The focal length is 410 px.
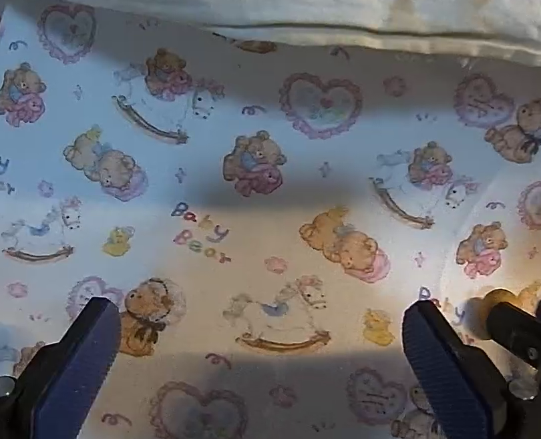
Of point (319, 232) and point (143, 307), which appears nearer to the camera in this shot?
point (143, 307)

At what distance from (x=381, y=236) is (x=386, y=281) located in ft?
0.077

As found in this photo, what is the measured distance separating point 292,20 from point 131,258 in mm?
130

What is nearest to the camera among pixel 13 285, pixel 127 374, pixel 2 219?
pixel 127 374

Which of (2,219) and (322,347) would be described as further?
(2,219)

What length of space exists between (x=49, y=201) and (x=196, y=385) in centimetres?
12.8

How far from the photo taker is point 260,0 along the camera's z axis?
0.095m

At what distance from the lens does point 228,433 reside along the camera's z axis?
13.9 cm

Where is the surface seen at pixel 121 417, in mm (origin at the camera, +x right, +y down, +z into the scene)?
(-54, 74, 133)

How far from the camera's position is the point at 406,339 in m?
0.112

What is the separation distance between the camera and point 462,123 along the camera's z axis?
0.543ft

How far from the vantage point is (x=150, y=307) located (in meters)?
0.165

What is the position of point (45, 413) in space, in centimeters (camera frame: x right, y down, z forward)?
(-4.4, 3.9, 6.6)

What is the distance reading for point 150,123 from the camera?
0.189m

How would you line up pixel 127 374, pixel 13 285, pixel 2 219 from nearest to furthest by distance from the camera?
pixel 127 374
pixel 13 285
pixel 2 219

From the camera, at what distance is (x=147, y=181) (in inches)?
7.97

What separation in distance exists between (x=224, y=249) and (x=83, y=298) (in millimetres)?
70

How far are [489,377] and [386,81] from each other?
12.8 cm

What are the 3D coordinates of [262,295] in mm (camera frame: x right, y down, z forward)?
(-3, 34, 181)

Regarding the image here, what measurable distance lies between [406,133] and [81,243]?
165 mm

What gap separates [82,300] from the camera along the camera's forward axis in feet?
0.552

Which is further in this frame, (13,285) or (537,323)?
(13,285)

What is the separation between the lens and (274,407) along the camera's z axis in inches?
5.86
